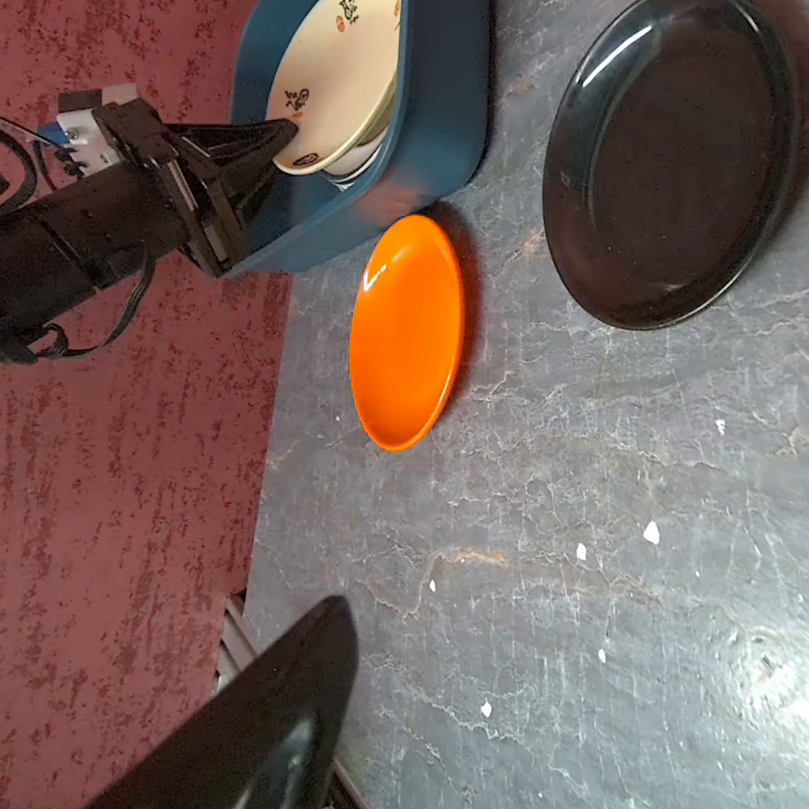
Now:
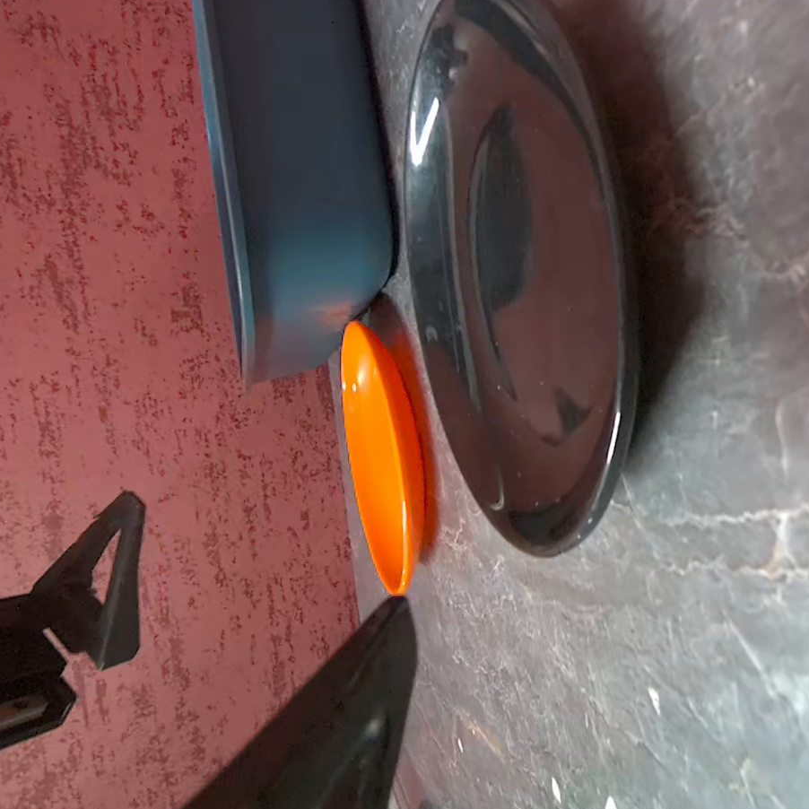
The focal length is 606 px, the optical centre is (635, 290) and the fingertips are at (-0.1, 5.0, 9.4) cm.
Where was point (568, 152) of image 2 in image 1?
[737, 91]
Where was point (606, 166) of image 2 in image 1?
[794, 89]
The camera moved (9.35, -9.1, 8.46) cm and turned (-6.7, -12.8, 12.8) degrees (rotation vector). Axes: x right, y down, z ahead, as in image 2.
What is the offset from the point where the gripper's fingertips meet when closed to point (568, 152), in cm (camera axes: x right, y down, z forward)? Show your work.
Same point in image 1: (737, 91)
Lens distortion: small
Corrected for the turn = (737, 91) rotated by (6.7, 12.8, -12.8) degrees = (830, -41)
Parallax in x = 830 - 568 = 262 px
Pixels from centre = 830 - 635 = 195 px
Depth = (focal length * move right - pixels from centre * move ahead) / parallax = (606 * 9.35 - 195 * 8.46) / 262 = (5666.1 - 1649.7) / 262 = 4016.4 / 262 = 15.3 cm
Right of the camera: about -1.7 cm
Down from the camera: about -3.3 cm
From the fingertips = (right, down, depth) - fingertips = (-1.7, -3.3, 15.3) - (-0.1, 5.0, 9.4) = (-1.6, -8.3, 5.9) cm
Would the fingertips close on that exact spot? no
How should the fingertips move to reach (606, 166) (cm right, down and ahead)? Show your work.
Same point in image 1: (794, 89)
Lens distortion: small
Corrected for the turn = (794, 89) rotated by (6.7, 12.8, -12.8) degrees = (896, -65)
Parallax in x = 896 - 606 = 290 px
Pixels from centre = 896 - 635 = 261 px
Depth = (focal length * move right - pixels from centre * move ahead) / parallax = (606 * 9.35 - 261 * 8.46) / 290 = (5666.1 - 2208.06) / 290 = 3458.04 / 290 = 11.9 cm
Right of the camera = (x - centre x) * depth / focal length = (606 - 635) * 11.9 / 606 = -0.6 cm
Down from the camera = (y - centre y) * depth / focal length = (166 - 290) * 11.9 / 606 = -2.4 cm
From the fingertips = (right, down, depth) - fingertips = (-0.6, -2.4, 11.9) - (-0.1, 5.0, 9.4) = (-0.5, -7.4, 2.5) cm
Would the fingertips close on that exact spot? no
